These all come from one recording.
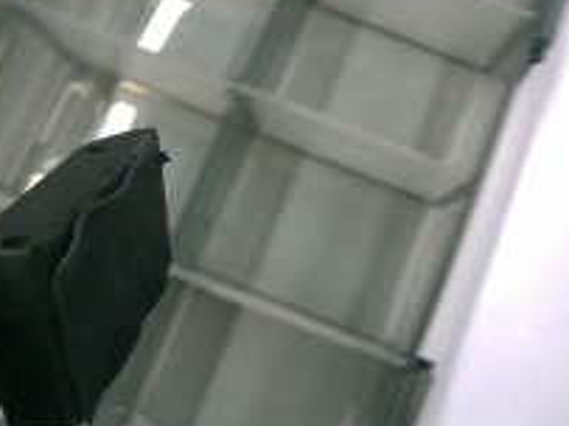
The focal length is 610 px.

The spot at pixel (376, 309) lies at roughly 18.6cm from the camera.
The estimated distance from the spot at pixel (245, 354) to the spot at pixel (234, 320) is 1.1cm.
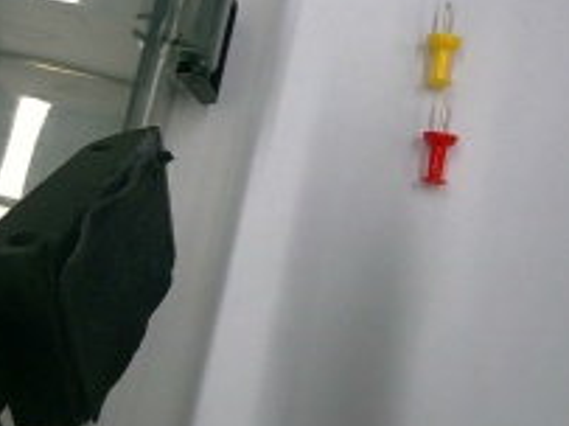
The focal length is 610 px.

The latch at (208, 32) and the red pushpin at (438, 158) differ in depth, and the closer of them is the latch.
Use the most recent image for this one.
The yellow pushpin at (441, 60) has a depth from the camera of 15.2cm.
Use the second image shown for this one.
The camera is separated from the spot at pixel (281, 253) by 15.3cm.
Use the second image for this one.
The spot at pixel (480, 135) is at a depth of 15.7cm.
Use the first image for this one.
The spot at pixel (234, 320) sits 18.8cm from the camera.
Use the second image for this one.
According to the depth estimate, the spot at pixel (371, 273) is 15.3cm from the camera.
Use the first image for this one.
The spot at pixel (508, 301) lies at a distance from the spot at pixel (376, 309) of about 4.2cm.
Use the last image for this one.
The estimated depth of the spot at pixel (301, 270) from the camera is 15.3cm.
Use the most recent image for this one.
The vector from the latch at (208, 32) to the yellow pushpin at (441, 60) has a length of 6.2cm.
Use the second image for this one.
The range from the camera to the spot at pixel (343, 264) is 15.3cm.
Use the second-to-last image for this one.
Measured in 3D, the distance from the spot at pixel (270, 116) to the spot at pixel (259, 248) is 4.4cm.
